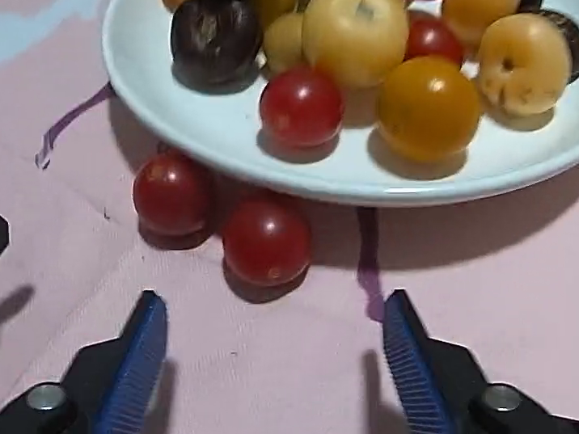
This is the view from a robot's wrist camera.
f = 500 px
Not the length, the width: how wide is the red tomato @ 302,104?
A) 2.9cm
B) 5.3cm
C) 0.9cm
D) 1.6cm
A) 2.9cm
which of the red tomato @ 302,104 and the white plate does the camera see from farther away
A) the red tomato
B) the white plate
B) the white plate
